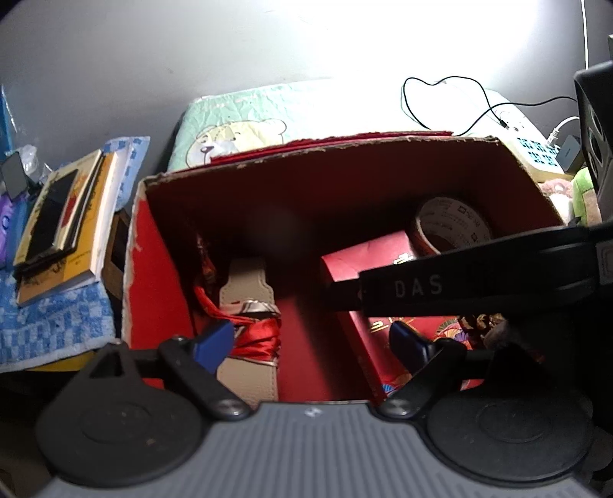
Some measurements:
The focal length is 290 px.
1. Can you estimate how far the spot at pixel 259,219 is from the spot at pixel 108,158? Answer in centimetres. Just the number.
37.2
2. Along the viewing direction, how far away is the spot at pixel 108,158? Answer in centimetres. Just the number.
36.7
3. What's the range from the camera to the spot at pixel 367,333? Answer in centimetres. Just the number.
18.9
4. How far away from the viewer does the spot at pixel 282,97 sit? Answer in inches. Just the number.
17.7
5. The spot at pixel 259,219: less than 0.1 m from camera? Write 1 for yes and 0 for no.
0
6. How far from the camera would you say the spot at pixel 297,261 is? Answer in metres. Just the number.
0.257
